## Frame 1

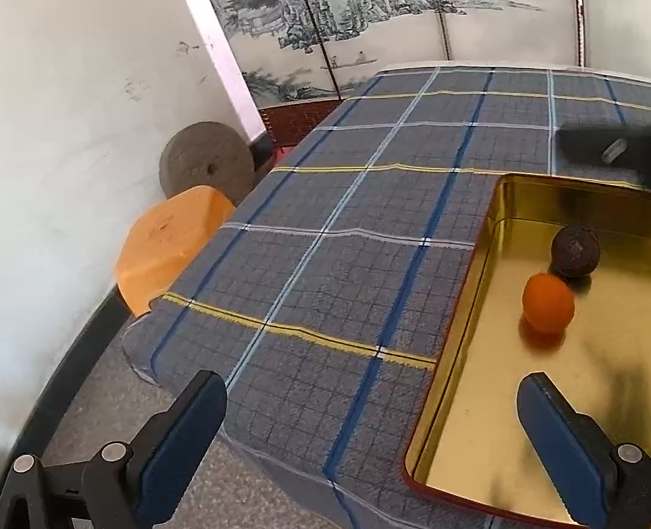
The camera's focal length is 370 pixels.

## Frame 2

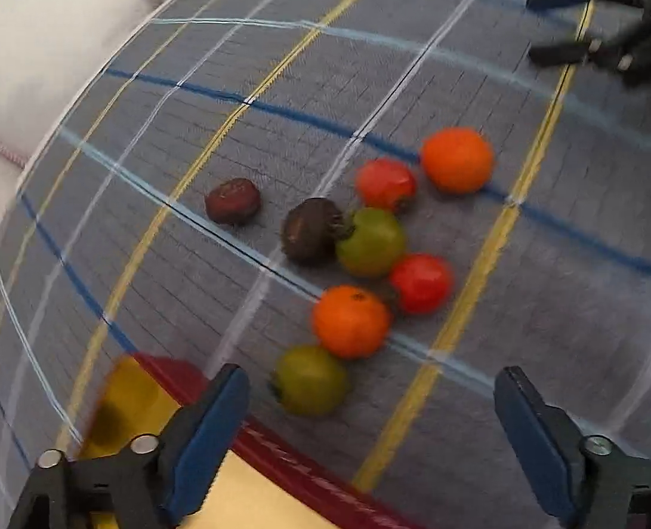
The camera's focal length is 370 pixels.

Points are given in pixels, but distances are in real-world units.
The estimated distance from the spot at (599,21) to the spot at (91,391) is 548 millimetres.
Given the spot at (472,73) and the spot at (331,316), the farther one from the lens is the spot at (472,73).
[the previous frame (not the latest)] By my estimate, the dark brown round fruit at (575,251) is 214 millimetres from the camera.
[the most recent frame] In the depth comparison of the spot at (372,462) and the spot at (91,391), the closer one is the spot at (372,462).
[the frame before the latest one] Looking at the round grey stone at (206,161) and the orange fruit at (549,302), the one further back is the round grey stone.
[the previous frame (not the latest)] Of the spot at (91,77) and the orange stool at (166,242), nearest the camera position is the orange stool at (166,242).
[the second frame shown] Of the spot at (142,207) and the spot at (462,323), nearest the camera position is the spot at (462,323).
